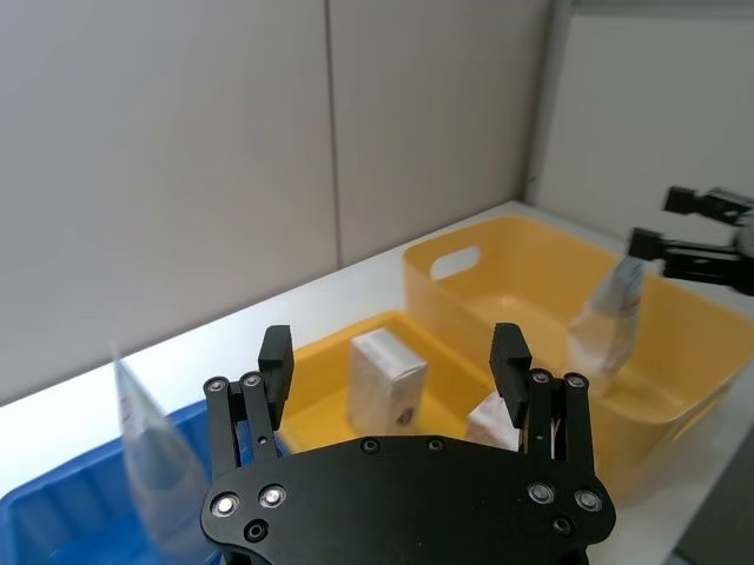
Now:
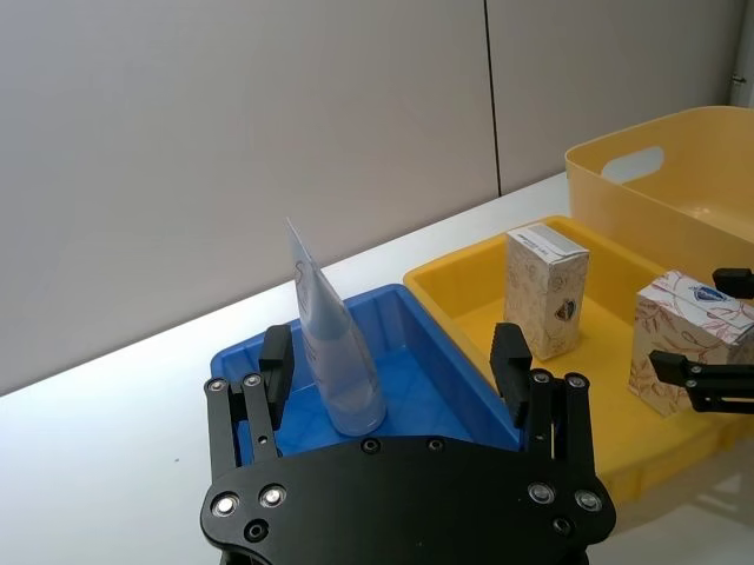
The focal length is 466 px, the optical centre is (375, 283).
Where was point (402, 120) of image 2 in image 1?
[244, 198]
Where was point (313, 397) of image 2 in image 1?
[135, 526]
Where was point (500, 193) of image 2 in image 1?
[338, 266]
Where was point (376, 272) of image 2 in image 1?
[211, 357]
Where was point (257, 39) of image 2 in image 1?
[78, 106]
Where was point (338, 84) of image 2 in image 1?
[176, 160]
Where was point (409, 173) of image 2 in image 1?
[249, 249]
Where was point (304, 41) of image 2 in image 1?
[137, 114]
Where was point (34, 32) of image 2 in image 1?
out of view
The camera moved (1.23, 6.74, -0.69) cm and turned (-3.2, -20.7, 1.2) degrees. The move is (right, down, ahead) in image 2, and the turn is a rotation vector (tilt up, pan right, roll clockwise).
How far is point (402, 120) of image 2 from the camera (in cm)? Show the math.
Match in image 1: (244, 198)
Lens distortion: small
Corrected for the turn = (244, 198) rotated by (3.2, 20.7, -1.2) degrees = (413, 175)
Disparity in y = 175 - 120 = 55 px
Pixels from centre = 175 - 283 = -108 px
Depth = (focal length * move down - pixels from centre * move ahead) / disparity = (466 * 6.74 - (-108) * (-0.69)) / 55 = (3140.84 - 74.52) / 55 = 3066.32 / 55 = 55.8 cm
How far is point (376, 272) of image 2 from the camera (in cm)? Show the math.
Match in image 1: (211, 357)
Lens distortion: small
Corrected for the turn = (211, 357) rotated by (3.2, 20.7, -1.2) degrees = (387, 328)
Disparity in y = 328 - 272 = 56 px
Pixels from centre = 328 - 283 = 45 px
Depth = (focal length * move down - pixels from centre * move ahead) / disparity = (466 * 6.74 - 45 * (-0.69)) / 56 = (3140.84 - (-31.05)) / 56 = 3171.89 / 56 = 56.6 cm
